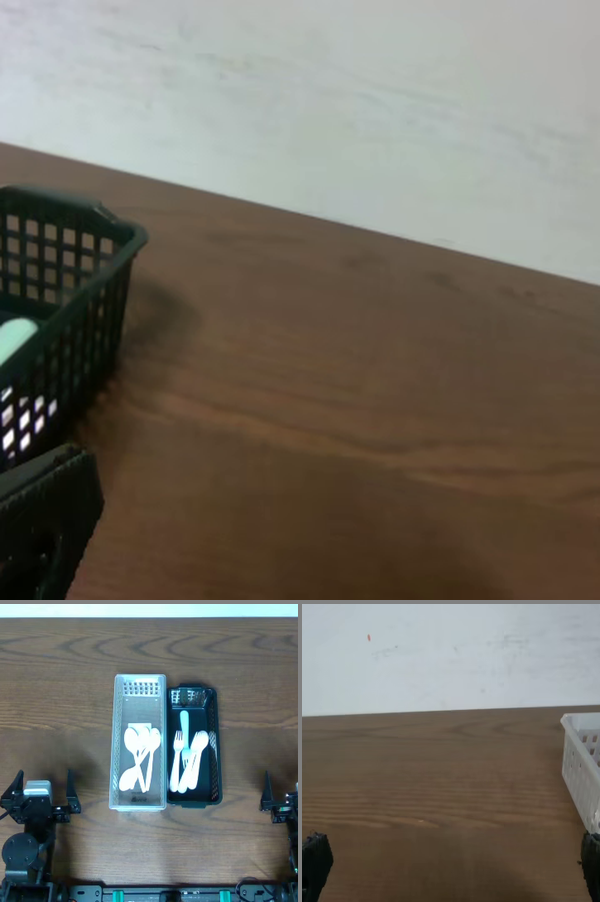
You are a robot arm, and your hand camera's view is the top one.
Give the along-axis distance from the fingertip plane to the black basket near (3, 266). In metres, please. Answer in a sentence.
Looking down the gripper's axis, the fingertips are behind the black basket near (3, 266) by 0.248 m.
What's the lateral misalignment of the black basket near (3, 266) relative to the jaws? In metres, please. Answer in a sentence.
Relative to the jaws, the side-to-side position of the black basket near (3, 266) is 0.222 m to the left.
